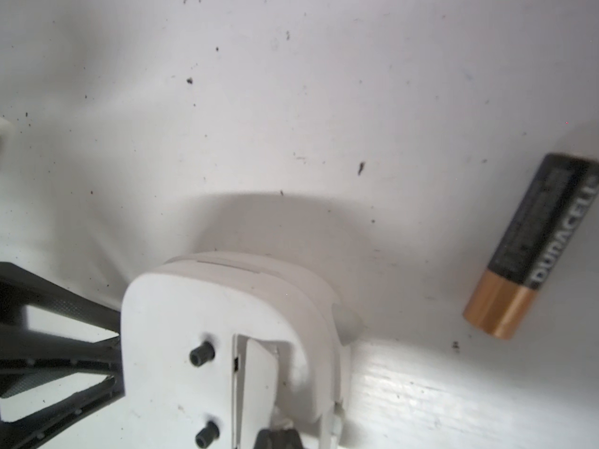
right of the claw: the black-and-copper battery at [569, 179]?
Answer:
Yes
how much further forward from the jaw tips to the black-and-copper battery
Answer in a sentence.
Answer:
I'd say 1.6 cm.
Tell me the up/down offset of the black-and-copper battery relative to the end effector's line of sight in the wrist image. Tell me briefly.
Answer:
Roughly 7.1 cm up.
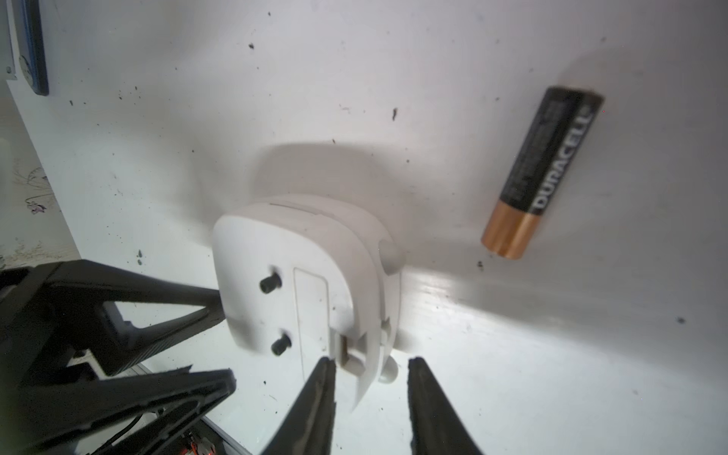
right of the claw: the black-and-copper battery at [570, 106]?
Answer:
Yes
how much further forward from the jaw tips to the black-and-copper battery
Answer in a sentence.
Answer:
I'd say 0.9 cm.
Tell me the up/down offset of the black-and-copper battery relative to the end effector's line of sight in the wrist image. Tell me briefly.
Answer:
Roughly 8.4 cm up.
